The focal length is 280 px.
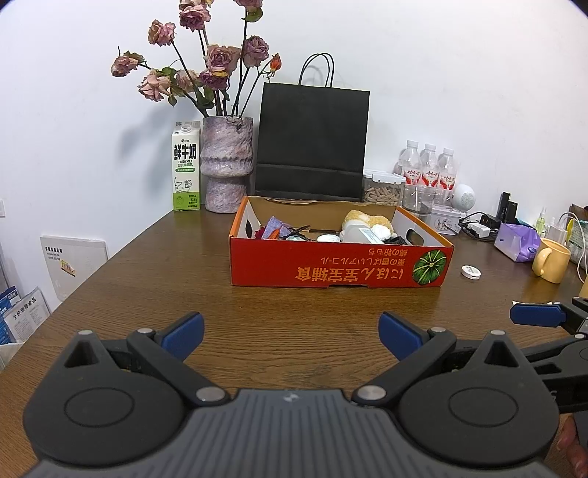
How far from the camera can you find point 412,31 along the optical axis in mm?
562

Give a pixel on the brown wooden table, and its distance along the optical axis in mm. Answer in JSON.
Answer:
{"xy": [183, 279], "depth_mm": 374}

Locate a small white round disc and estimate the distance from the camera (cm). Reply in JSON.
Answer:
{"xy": [471, 272], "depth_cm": 43.1}

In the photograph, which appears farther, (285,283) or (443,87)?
(443,87)

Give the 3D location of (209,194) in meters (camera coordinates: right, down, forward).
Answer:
(-0.211, -0.134, 0.672)

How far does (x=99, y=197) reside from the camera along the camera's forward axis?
0.77 m

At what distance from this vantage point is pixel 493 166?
710 millimetres

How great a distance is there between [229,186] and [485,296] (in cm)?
60.1

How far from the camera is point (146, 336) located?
86 mm

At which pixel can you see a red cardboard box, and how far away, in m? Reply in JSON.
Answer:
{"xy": [330, 267], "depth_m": 0.363}

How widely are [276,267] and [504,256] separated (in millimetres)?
586

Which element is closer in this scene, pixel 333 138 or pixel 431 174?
pixel 333 138

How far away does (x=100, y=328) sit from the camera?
0.26m

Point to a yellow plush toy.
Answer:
(367,221)

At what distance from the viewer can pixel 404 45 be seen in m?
0.58

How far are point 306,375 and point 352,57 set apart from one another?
75.7 cm

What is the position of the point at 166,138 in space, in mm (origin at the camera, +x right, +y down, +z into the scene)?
(-372, -321, 709)

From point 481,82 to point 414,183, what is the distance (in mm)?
457

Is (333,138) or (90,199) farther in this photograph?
(90,199)

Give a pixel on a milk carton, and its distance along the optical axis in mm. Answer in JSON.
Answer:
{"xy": [186, 167], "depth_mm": 646}

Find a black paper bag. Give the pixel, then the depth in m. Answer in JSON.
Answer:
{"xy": [312, 140], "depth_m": 0.610}

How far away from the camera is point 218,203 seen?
2.191ft

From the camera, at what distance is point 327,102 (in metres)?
0.58
